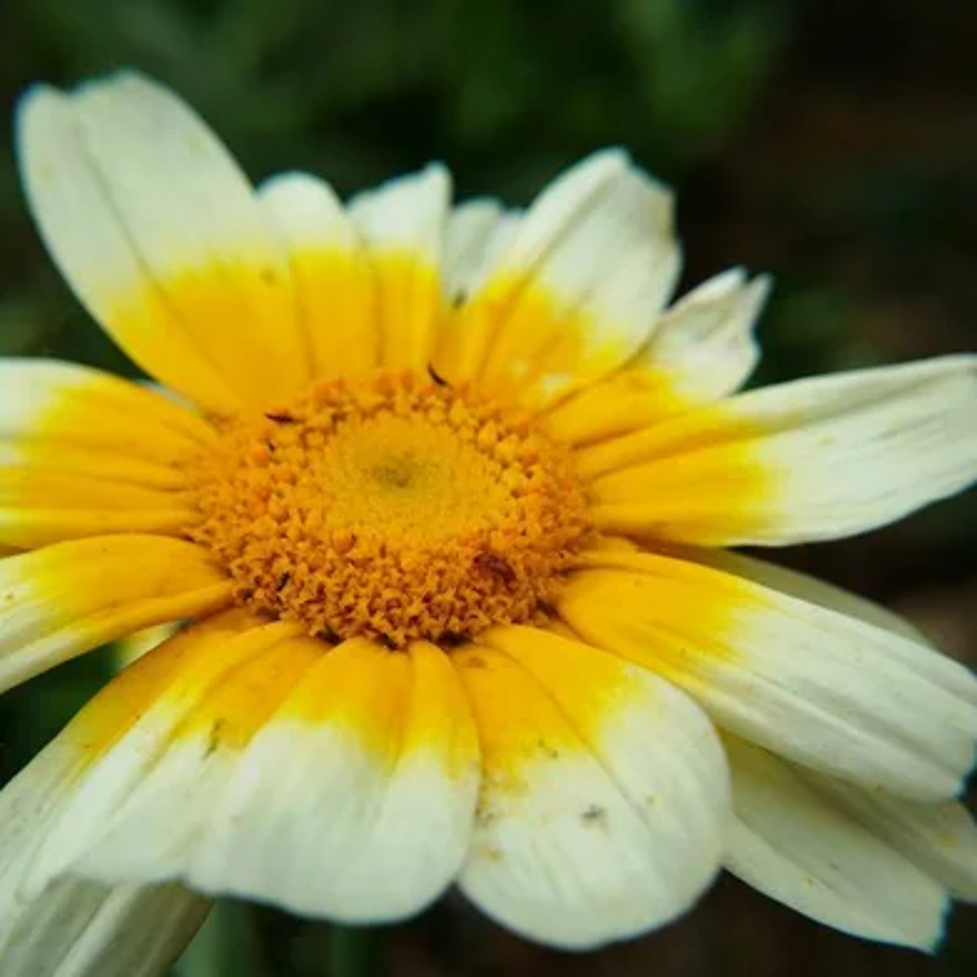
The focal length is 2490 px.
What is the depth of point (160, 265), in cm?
12.1
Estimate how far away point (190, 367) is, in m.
0.12
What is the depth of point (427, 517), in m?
0.11
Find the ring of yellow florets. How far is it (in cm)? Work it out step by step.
Pixel: (392, 512)
Opposite edges: (198, 497), (586, 522)
Size in the image = sqrt((586 - 198)^2 + (522 - 497)^2) = 389 px
Actual size ≈ 1.7 cm
Distance from the camera = focal length * actual size / size in the image = 2490 * 1.7 / 389 = 10.9 cm
